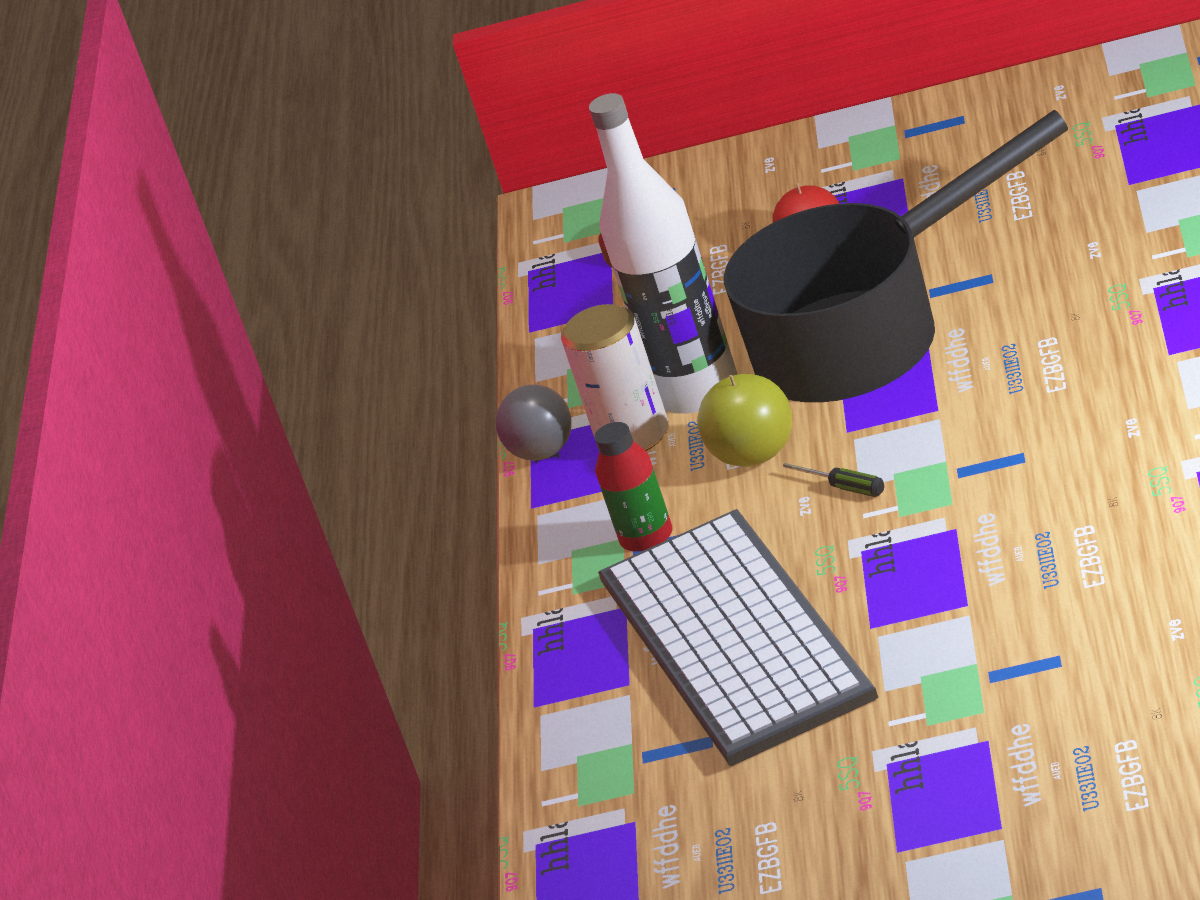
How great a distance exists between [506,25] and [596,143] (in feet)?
0.510

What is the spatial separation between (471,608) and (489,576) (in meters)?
0.057

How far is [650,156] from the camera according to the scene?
434.0 centimetres

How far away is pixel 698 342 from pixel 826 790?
56.9 centimetres

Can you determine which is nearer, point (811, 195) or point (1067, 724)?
point (1067, 724)

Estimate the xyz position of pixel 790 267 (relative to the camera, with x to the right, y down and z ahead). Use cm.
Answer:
(17.0, -16.3, 389.8)

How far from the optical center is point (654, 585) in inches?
142.36

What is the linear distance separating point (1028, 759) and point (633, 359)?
0.611 metres

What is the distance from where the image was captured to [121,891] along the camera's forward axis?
3394 millimetres

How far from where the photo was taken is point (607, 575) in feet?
11.979

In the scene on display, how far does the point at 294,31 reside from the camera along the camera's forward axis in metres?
6.142

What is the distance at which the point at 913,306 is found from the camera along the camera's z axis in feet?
12.418

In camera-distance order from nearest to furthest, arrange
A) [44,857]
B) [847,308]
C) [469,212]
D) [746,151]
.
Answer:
[44,857] < [847,308] < [746,151] < [469,212]

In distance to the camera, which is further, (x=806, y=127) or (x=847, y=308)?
(x=806, y=127)

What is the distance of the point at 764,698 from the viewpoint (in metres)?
3.453

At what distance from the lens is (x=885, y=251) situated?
387.4 centimetres

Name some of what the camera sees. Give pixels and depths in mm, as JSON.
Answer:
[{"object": "pot", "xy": [851, 285], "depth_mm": 3915}, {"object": "bottle", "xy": [659, 267], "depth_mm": 3754}]

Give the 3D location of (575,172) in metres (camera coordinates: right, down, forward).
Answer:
(-0.024, -0.276, 4.348)
